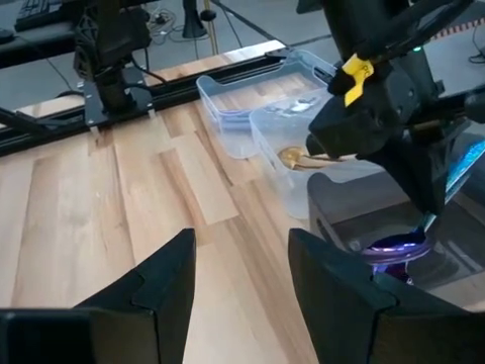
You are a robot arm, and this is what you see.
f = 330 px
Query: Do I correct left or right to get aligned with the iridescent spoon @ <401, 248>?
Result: Right
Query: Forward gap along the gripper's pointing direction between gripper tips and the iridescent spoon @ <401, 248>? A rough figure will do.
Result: 13 cm
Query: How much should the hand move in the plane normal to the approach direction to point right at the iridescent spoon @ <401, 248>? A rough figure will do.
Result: 14 cm to the right, 8 cm down
